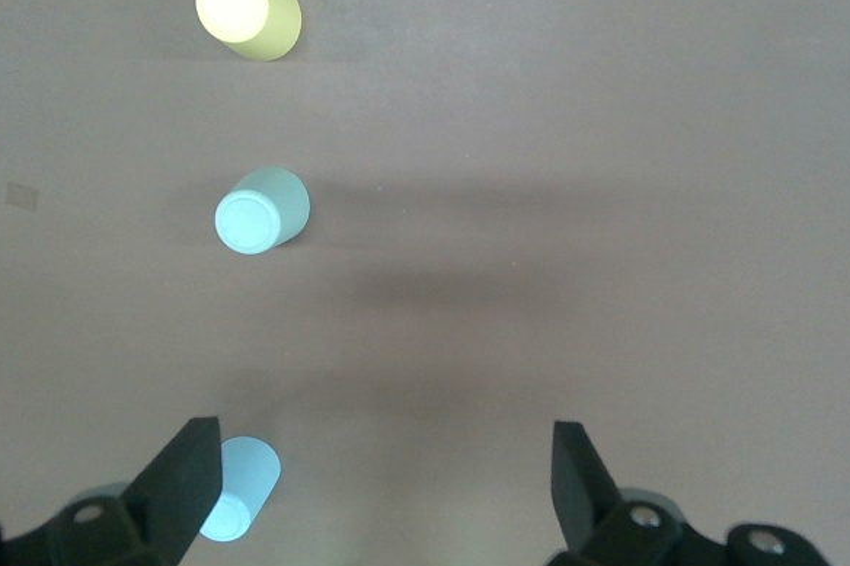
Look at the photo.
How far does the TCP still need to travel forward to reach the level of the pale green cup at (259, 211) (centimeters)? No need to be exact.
That'd be 32 cm.
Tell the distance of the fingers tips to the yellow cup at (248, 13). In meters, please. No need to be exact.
I estimate 0.38 m.
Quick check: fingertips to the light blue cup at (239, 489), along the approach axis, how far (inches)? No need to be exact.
14 in.
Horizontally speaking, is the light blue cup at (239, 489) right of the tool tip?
no
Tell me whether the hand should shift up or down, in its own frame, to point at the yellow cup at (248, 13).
You'd move up.
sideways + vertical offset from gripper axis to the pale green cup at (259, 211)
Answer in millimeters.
Move 129 mm left and 38 mm up.
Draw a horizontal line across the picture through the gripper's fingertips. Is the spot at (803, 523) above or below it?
In the picture, the spot at (803, 523) is below the gripper's fingertips.
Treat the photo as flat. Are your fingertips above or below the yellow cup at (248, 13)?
The fingertips appear below the yellow cup at (248, 13) in the photo.
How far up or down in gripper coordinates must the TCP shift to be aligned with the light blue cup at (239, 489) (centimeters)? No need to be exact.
You'd move 23 cm down.
